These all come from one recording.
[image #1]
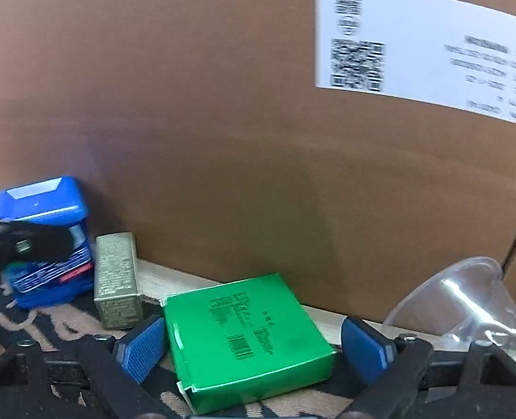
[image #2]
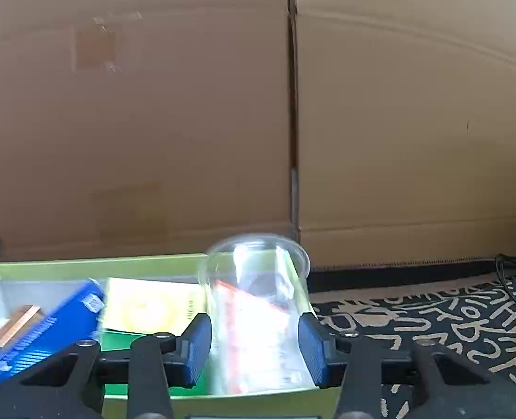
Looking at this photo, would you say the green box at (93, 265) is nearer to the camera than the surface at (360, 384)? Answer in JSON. {"answer": false}
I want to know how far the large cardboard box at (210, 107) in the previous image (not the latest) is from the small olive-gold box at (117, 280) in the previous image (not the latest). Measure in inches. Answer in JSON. {"answer_in": 3.7}
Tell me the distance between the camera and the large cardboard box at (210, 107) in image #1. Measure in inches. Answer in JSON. {"answer_in": 5.6}
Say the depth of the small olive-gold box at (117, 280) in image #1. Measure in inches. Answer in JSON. {"answer_in": 6.4}
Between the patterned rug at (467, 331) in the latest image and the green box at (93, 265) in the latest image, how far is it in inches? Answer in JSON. {"answer_in": 13.2}
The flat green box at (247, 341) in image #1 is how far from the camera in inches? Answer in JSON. {"answer_in": 5.4}
